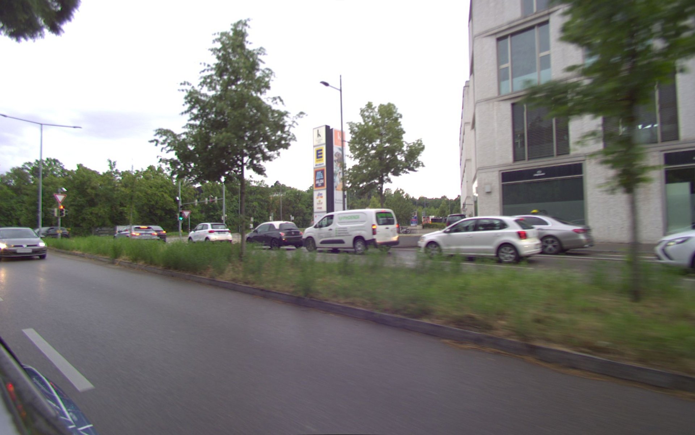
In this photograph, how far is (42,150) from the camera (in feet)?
114

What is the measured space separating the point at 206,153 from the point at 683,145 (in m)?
19.4

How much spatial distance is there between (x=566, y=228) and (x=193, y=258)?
12.1 meters

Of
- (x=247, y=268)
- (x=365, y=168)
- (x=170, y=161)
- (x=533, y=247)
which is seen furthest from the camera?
(x=365, y=168)

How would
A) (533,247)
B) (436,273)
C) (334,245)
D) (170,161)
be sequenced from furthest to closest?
(334,245) → (533,247) → (170,161) → (436,273)

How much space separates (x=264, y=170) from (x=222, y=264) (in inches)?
119

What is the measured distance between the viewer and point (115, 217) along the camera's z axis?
63314 millimetres

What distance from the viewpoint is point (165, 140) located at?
1033cm

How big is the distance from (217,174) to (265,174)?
4.57 ft

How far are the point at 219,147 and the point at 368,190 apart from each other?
36.9ft

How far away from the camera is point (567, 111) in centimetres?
467

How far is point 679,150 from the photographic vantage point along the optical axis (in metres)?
15.6

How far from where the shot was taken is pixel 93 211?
196 feet

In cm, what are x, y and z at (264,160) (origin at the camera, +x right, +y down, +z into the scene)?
(-231, -159, 1066)

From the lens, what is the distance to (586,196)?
1789 centimetres

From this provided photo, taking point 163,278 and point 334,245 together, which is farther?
point 334,245

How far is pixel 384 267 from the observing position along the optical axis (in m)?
8.41

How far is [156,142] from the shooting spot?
9826 mm

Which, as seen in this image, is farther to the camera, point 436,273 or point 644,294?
point 436,273

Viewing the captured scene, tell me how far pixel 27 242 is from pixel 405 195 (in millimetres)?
44485

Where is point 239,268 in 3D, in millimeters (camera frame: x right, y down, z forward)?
(-2740, 1336, 9611)

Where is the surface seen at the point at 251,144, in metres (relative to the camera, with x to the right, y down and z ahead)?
(-2.35, -1.80, 9.40)

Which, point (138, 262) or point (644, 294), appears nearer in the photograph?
point (644, 294)
